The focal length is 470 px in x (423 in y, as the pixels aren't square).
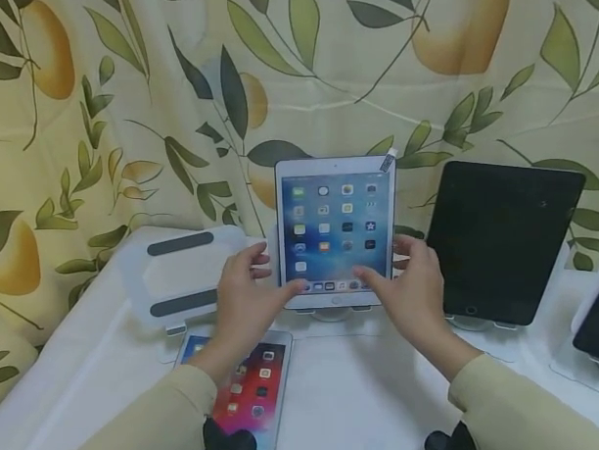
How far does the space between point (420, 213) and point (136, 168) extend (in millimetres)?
433

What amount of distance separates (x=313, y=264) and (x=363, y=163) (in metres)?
0.14

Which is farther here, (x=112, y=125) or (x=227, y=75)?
(x=112, y=125)

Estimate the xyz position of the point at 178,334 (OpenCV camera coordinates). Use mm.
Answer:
(-149, 150, 564)

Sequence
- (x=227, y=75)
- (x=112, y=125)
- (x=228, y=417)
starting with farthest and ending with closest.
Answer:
(x=112, y=125)
(x=227, y=75)
(x=228, y=417)

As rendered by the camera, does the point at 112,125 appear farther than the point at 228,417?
Yes

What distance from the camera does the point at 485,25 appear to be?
509mm

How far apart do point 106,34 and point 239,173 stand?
0.829 ft

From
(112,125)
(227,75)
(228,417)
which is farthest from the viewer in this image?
(112,125)

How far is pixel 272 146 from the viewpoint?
63.3cm

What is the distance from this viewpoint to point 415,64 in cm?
53.0

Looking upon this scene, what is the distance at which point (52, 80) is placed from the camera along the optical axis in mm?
521

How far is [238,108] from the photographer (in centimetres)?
60.8

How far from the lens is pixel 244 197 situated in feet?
2.29

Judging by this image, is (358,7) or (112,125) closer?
(358,7)

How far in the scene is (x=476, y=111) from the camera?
1.760 ft

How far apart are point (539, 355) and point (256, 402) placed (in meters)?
0.34

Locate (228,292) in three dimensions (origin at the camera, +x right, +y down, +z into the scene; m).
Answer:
(-0.074, 0.077, 0.477)

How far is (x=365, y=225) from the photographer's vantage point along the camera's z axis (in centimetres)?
54.8

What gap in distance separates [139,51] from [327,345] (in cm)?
45.7

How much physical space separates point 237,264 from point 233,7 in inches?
12.15

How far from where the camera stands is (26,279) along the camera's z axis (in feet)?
1.95

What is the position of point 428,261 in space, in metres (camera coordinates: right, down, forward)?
(0.131, 0.042, 0.491)
